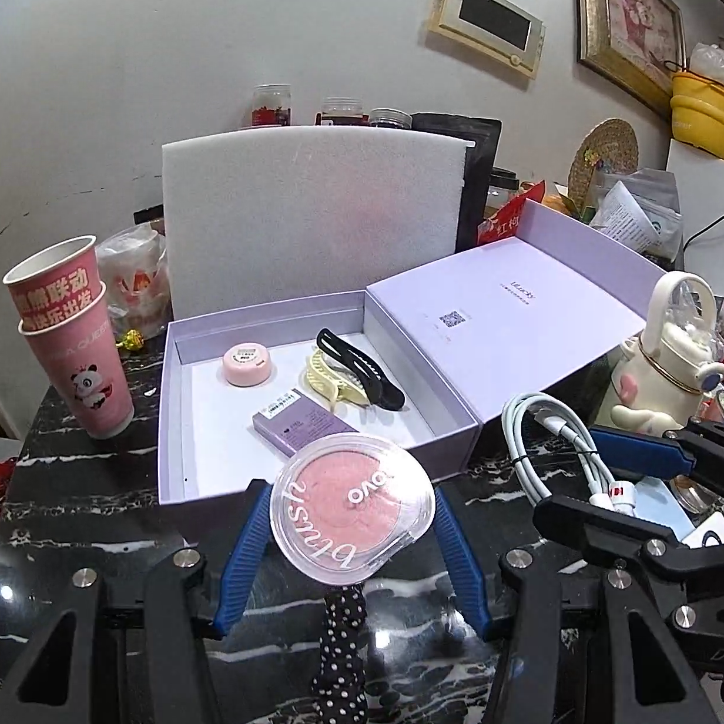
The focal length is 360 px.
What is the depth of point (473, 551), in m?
0.082
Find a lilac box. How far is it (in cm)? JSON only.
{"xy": [475, 327], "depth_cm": 30.7}
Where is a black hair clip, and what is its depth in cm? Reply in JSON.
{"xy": [381, 391], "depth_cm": 31.6}
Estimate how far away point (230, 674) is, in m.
0.161
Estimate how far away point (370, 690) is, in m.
0.159
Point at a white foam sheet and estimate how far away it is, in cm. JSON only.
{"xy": [270, 213], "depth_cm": 34.9}
